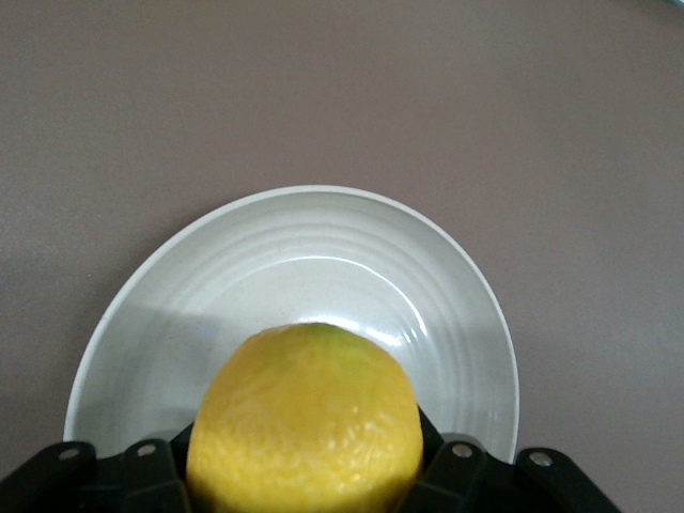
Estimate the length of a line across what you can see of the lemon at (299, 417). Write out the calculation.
True size ≈ 5.6 cm
Opposite edges: (197, 417), (418, 417)
Size in the image = 418 - 197 = 221 px
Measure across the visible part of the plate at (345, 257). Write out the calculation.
True size ≈ 17.3 cm
Opposite edges: (101, 320), (506, 324)
Size in the image = sqrt((506 - 101)^2 + (324 - 320)^2) = 405 px
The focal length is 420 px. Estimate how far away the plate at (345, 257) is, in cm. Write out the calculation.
Depth = focal length * true size / size in the image = 420 * 17.3 / 405 = 17.9 cm
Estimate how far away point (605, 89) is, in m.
0.288
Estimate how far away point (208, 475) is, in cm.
9.2
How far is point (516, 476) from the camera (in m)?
0.101
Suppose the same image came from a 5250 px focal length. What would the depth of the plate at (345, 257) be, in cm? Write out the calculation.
Depth = focal length * true size / size in the image = 5250 * 17.3 / 405 = 224.3 cm
